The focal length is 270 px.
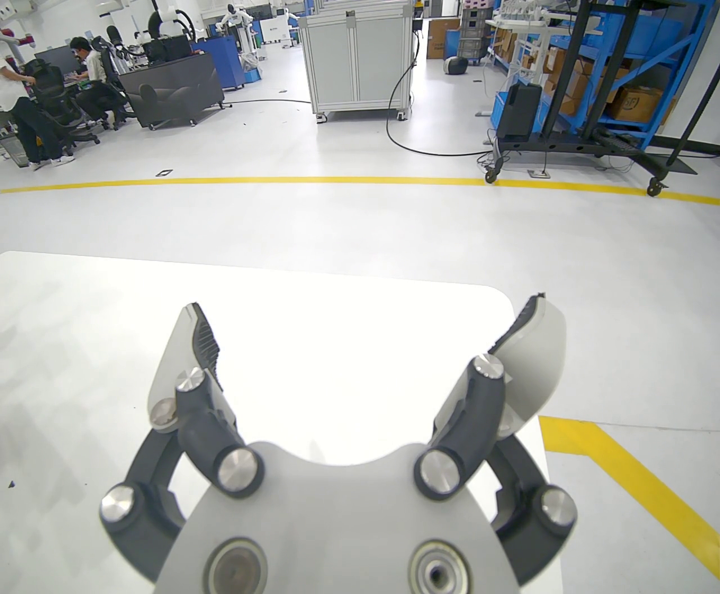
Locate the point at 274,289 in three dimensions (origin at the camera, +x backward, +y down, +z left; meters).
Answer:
(-0.382, 0.003, 0.105)

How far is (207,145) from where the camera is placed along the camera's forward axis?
8.123 ft

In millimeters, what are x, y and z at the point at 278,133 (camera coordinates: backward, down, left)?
(-2516, -1469, 672)

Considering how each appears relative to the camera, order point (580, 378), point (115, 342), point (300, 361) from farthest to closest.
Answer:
point (580, 378), point (115, 342), point (300, 361)

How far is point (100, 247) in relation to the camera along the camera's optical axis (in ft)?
4.990

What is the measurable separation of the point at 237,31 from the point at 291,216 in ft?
13.899

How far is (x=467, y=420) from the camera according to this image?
68 mm

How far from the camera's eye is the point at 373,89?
235.1 cm

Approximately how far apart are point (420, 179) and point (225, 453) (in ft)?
6.245

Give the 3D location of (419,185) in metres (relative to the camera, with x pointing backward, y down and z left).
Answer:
(-1.682, -0.646, -0.445)

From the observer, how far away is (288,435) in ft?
0.848

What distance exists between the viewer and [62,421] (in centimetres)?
28.4

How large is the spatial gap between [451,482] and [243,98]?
179.75 inches

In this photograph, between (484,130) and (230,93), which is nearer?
(484,130)

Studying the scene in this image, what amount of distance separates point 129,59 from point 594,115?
4765 millimetres

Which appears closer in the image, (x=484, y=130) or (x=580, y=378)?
(x=580, y=378)

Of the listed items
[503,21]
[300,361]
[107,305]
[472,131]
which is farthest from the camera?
[472,131]

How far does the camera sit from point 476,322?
31.5 centimetres

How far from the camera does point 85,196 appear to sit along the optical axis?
202.8 cm

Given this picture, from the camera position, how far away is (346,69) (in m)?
2.278

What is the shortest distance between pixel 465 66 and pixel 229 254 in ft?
14.831

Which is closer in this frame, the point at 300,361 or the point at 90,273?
the point at 300,361

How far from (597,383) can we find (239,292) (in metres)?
1.091
